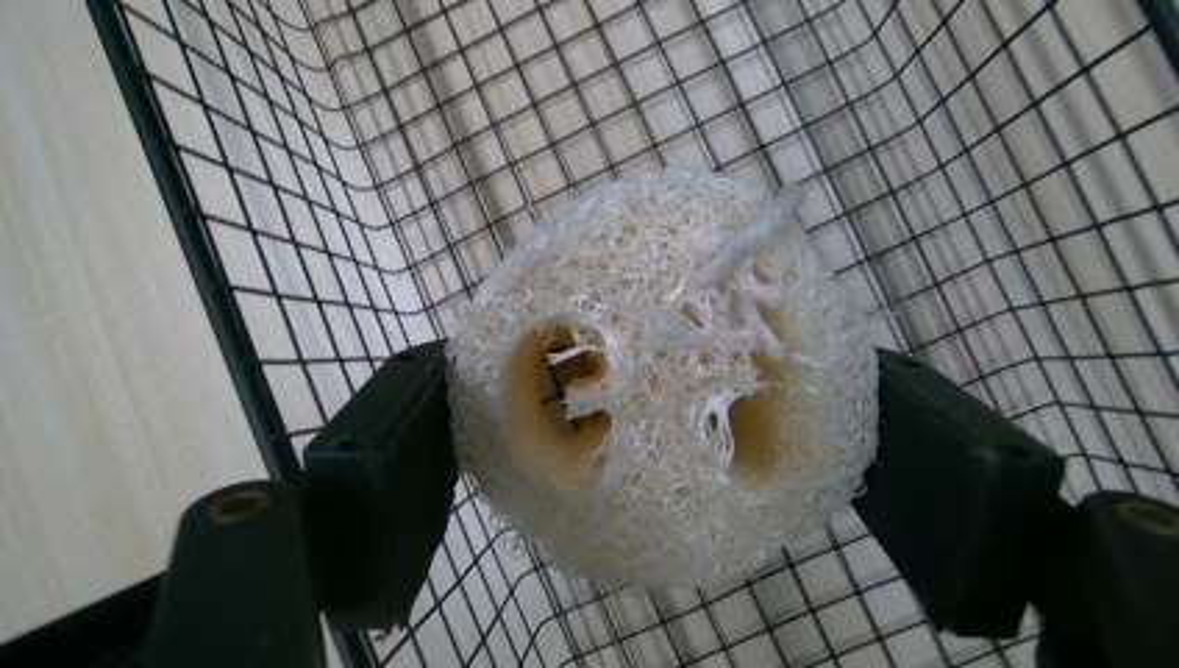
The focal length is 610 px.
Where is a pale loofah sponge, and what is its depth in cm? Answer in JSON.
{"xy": [665, 360], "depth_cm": 7.3}
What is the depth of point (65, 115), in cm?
19.0
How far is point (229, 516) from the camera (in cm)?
6.1
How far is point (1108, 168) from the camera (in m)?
0.15
